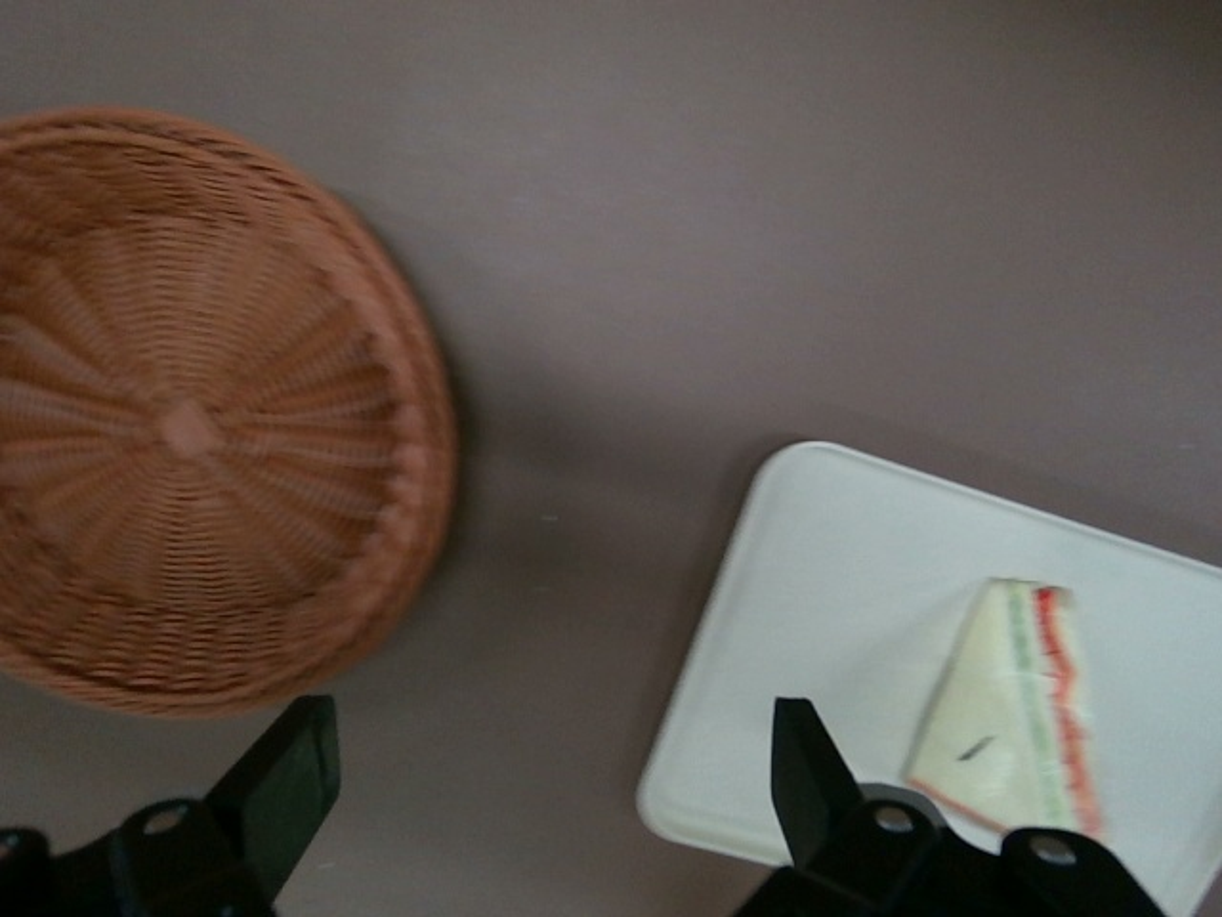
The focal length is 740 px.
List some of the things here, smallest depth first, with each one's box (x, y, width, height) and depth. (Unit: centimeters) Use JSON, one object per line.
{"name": "brown wicker basket", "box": [0, 109, 456, 607], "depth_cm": 39.0}
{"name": "wrapped sandwich wedge", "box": [905, 579, 197, 258], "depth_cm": 39.6}
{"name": "white plastic tray", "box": [638, 443, 584, 472], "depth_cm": 43.2}

